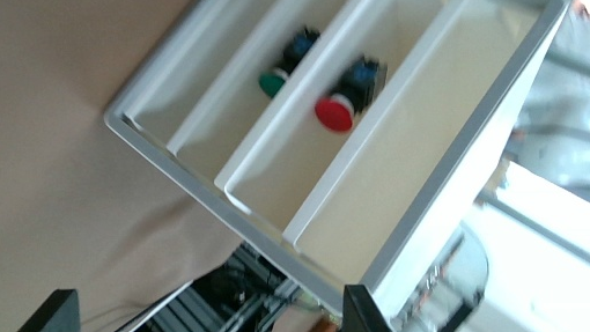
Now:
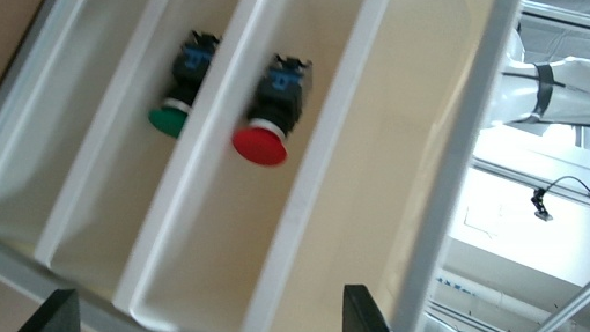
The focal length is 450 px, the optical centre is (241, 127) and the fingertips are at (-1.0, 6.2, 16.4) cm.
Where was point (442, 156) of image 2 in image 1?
[449, 147]
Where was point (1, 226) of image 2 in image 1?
[147, 127]
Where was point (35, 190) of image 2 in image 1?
[171, 111]
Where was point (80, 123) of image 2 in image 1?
[209, 75]
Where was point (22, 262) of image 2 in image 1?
[159, 148]
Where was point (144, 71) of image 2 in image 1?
[262, 47]
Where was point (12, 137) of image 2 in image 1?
[166, 71]
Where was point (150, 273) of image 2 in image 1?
[242, 172]
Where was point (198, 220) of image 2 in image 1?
[277, 155]
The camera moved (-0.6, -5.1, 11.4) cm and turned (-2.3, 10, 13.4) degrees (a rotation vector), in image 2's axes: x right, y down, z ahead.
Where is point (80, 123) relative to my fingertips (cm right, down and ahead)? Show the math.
In image 1: (209, 75)
Lens distortion: small
Corrected for the turn = (209, 75) rotated by (2.3, -10, -13.4) degrees = (115, 73)
Shift in y = 73 - 123 = -50 px
Pixels from centre = 73 - 127 = -54 px
Depth = (focal length × move down - pixels from centre × move ahead) / shift = (450 × (-5.1) - (-54) × 11.4) / (-50) = (-2295 - (-615.6)) / (-50) = -1679.4 / (-50) = 33.6 cm
Right of the camera = (x - centre x) × depth / focal length = (80 - 241) × 33.6 / 450 = -12.0 cm
Down from the camera = (y - centre y) × depth / focal length = (123 - 127) × 33.6 / 450 = -0.3 cm
From the fingertips = (right, down, depth) - fingertips = (-12.0, -0.3, 33.6) - (-1.0, 6.2, 16.4) = (-11.0, -6.5, 17.2) cm
Would the fingertips close on that exact spot? no
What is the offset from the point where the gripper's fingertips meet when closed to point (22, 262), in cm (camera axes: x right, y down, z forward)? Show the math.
In image 1: (159, 148)
Lens distortion: small
Corrected for the turn = (159, 148) rotated by (2.3, -10, -13.4) degrees = (81, 159)
Shift in y = 159 - 262 = -103 px
Pixels from centre = 159 - 127 = 32 px
Depth = (focal length × move down - pixels from centre × move ahead) / shift = (450 × (-5.1) - 32 × 11.4) / (-103) = (-2295 - 364.8) / (-103) = -2659.8 / (-103) = 25.8 cm
Right of the camera ≈ -12.7 cm
Down from the camera ≈ 7.8 cm
From the fingertips = (right, down, depth) - fingertips = (-12.7, 7.8, 25.8) - (-1.0, 6.2, 16.4) = (-11.7, 1.6, 9.4) cm
Would the fingertips close on that exact spot? no
